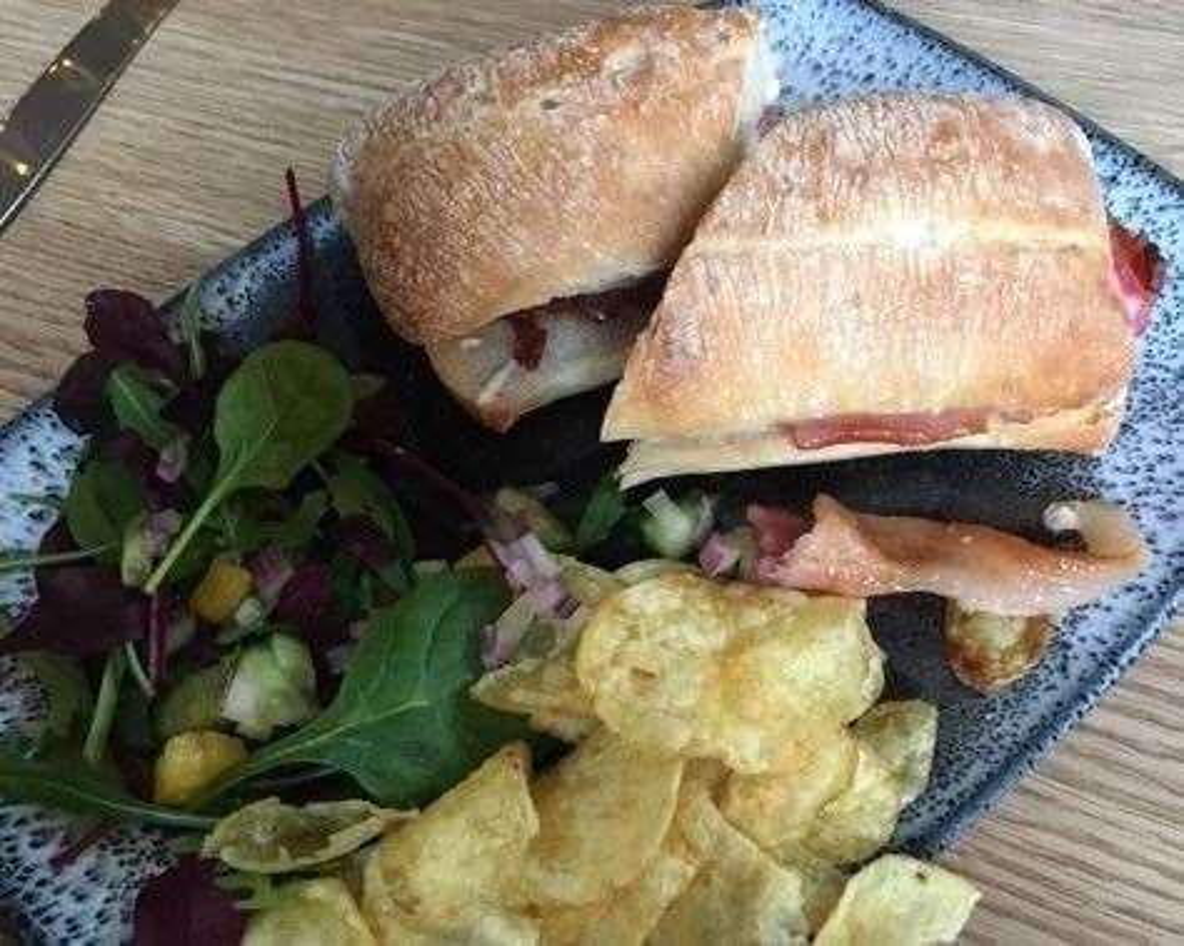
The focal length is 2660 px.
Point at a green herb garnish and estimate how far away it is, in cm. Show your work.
Position in the image: (405, 700)
Edges: (216, 797), (505, 590)
Size in pixels = sqrt((505 - 216)^2 + (797 - 590)^2) = 355 px
Actual size ≈ 7.2 cm
Distance = focal length * actual size / size in pixels = 2660 * 7.2 / 355 = 53.9 cm
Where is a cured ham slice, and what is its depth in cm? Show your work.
Position in the image: (957, 557)
Edges: (763, 557), (1142, 562)
Size in pixels = sqrt((1142 - 763)^2 + (562 - 557)^2) = 379 px
Actual size ≈ 7.7 cm
Distance = focal length * actual size / size in pixels = 2660 * 7.7 / 379 = 54.0 cm
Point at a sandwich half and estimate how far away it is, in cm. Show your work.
Position in the image: (888, 295)
Edges: (618, 385), (1107, 225)
Size in pixels = sqrt((1107 - 618)^2 + (385 - 225)^2) = 515 px
Actual size ≈ 10.5 cm
Distance = focal length * actual size / size in pixels = 2660 * 10.5 / 515 = 54.2 cm
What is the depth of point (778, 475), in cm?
58.4
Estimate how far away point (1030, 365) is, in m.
0.549
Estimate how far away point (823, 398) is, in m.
0.550
